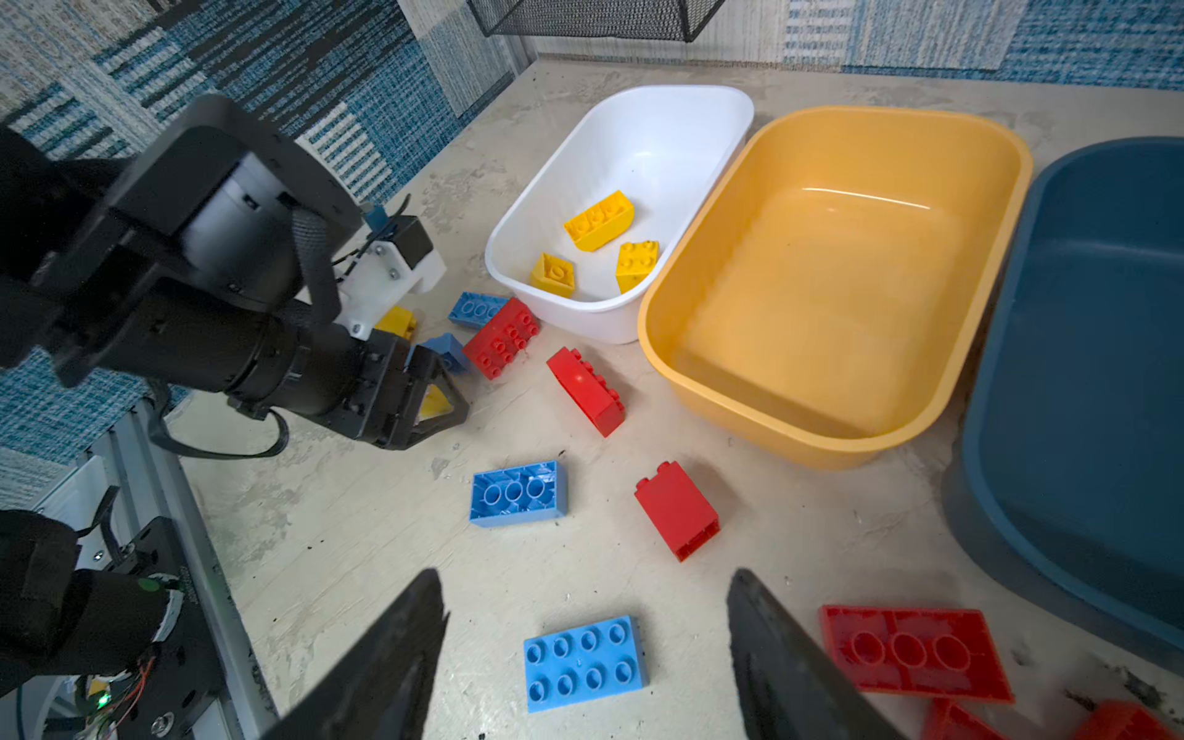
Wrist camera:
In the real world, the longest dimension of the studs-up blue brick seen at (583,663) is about 67 millimetres.
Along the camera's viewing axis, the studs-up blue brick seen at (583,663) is 227 millimetres out.
